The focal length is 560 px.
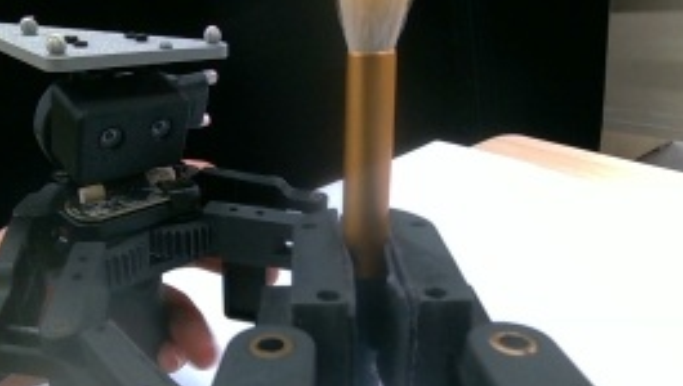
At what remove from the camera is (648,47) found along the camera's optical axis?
157.7cm

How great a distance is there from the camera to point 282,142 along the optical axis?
1.399m

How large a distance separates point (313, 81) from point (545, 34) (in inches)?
22.20

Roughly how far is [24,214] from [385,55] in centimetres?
16.0

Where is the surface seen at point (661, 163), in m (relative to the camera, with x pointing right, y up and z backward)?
(1.073, 0.097, -1.946)

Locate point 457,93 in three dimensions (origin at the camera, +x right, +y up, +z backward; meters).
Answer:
(0.337, 0.289, -1.679)

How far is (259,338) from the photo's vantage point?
2.75 inches

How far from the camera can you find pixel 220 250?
209 mm

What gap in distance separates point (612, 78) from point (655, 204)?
1.423 m

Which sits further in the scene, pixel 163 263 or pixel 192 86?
pixel 192 86

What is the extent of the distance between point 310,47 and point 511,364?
1.381m

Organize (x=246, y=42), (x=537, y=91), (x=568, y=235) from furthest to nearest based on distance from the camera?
(x=537, y=91) → (x=246, y=42) → (x=568, y=235)

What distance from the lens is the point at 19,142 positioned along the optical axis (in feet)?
3.637

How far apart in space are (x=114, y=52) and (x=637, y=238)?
0.362 meters

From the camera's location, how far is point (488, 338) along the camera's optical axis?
0.070m

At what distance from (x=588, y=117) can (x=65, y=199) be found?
1360 mm

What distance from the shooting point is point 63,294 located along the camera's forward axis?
150 millimetres

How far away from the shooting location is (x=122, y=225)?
0.191m

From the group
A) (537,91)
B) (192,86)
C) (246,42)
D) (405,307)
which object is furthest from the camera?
(537,91)

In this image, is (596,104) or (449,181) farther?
(596,104)

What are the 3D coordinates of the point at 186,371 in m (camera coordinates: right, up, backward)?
(-0.100, -0.116, -0.350)

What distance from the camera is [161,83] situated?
21.2 cm
